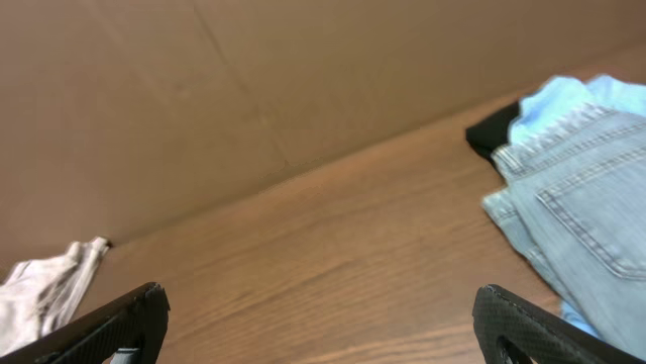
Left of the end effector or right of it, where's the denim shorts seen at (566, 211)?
Right.
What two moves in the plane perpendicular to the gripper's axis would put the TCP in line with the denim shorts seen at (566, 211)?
Right by 0.249 m; down by 0.094 m.
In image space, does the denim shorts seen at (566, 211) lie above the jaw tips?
Yes.
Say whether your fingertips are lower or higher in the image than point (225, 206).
Lower.
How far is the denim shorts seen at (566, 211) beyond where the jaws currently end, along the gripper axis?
0.217 m.
